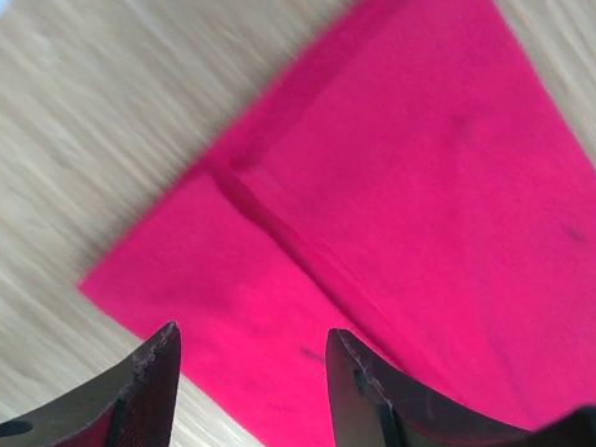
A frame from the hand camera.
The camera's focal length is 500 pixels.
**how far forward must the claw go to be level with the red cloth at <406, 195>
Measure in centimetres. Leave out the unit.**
10.2

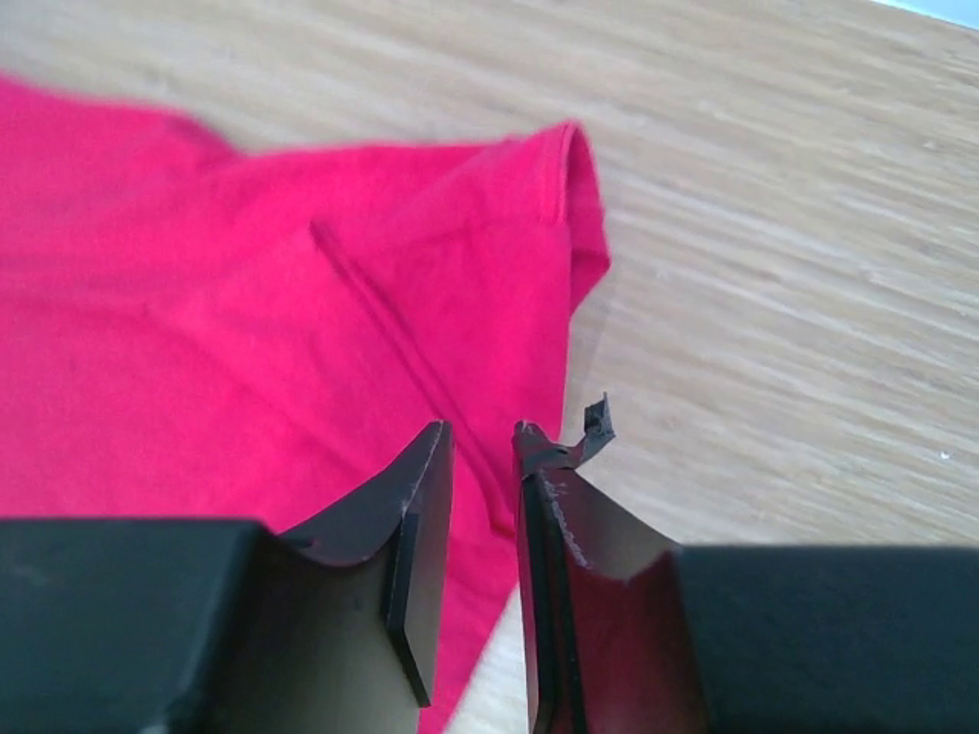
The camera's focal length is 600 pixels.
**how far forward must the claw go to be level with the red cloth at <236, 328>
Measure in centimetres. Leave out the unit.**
10.7

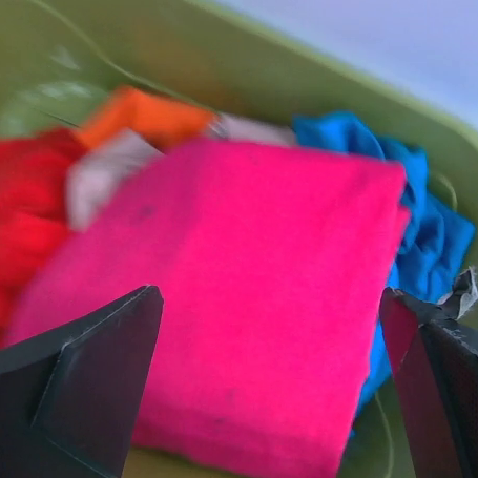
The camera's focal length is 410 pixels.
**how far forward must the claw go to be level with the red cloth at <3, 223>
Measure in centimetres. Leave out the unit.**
8.5

